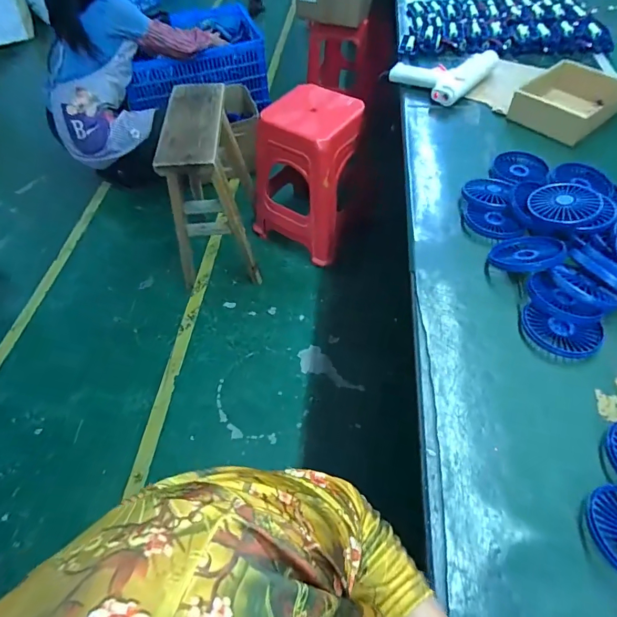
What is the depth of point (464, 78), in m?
0.77
